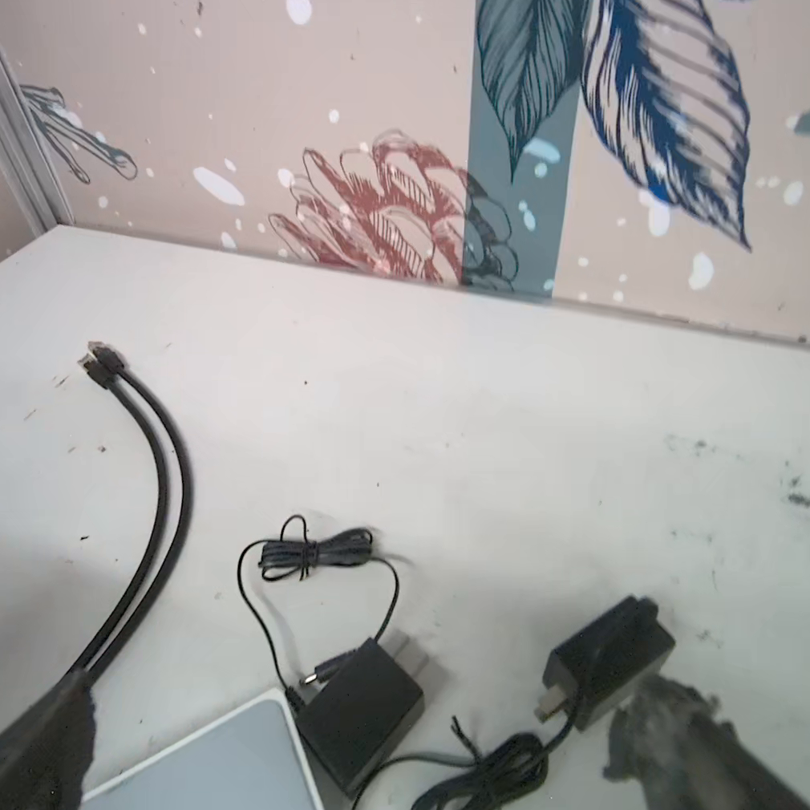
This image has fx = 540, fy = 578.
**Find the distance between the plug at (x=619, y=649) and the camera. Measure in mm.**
236 millimeters

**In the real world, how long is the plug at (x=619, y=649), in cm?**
6.5 centimeters

